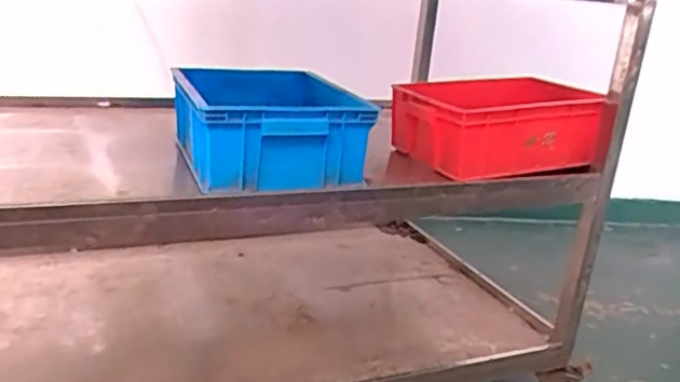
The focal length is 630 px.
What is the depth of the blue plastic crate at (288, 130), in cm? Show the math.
Endpoints: (175, 115), (379, 115)
Real size ≈ 38.7 cm
Size in the image = 379 − 175 = 204 px
Distance from the camera = focal length × real size / size in the image = 630 × 38.7 / 204 = 119.5 cm
